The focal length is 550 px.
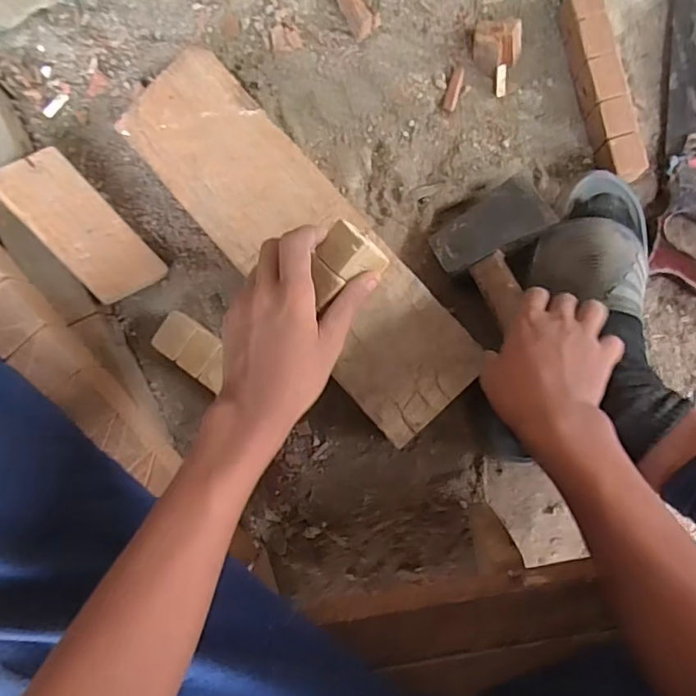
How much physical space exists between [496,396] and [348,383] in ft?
0.479

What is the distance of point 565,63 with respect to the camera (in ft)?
1.797

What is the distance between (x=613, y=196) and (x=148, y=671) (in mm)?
474

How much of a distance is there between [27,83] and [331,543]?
21.79 inches

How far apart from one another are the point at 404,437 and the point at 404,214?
22.7 cm

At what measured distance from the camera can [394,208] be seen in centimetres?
55.6

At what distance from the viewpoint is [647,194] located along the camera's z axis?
53.5 centimetres

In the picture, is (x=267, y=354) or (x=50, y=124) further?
(x=50, y=124)

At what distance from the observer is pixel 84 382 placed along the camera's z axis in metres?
0.485

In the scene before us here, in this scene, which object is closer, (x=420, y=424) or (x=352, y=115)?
(x=420, y=424)

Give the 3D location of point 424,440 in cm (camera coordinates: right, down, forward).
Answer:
(7.4, 9.0, 53.4)

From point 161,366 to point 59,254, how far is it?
142 mm

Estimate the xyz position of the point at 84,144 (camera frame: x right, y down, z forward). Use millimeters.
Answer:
(-270, -208, 564)

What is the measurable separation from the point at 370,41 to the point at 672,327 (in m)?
0.405

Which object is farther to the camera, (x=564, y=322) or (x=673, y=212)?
(x=673, y=212)

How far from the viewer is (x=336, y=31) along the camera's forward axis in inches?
21.42

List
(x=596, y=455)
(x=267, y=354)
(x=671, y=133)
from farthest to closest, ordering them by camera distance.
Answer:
(x=671, y=133) → (x=267, y=354) → (x=596, y=455)

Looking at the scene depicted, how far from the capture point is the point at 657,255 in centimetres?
51.2

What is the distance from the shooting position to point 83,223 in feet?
1.708

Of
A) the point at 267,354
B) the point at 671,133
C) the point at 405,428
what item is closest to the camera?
the point at 267,354

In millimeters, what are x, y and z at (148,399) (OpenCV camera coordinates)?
(-199, 51, 551)

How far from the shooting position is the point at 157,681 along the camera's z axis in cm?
27.0

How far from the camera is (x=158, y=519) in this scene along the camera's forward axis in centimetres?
30.4
